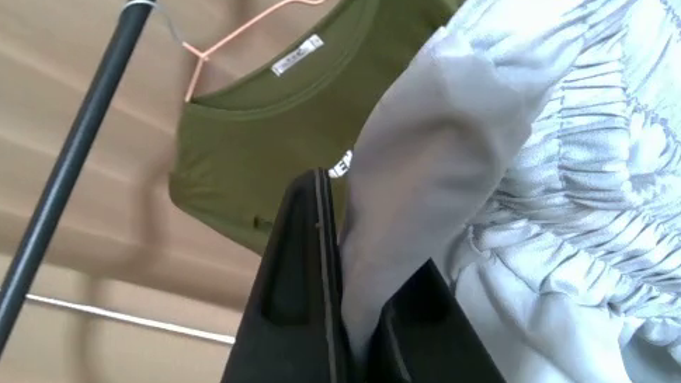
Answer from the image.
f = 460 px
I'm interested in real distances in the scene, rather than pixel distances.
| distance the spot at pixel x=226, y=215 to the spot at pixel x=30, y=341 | 29.3 cm. |
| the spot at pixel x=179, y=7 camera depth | 64.6 cm. |
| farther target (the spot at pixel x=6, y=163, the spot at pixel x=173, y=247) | The spot at pixel x=173, y=247. |
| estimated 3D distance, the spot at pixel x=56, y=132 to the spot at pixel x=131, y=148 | 9.2 cm. |
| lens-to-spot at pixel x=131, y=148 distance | 60.1 cm. |
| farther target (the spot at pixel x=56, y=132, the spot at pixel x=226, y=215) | The spot at pixel x=226, y=215. |
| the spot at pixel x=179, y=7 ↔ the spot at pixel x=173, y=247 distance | 35.1 cm. |
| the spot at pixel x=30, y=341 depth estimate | 52.2 cm. |
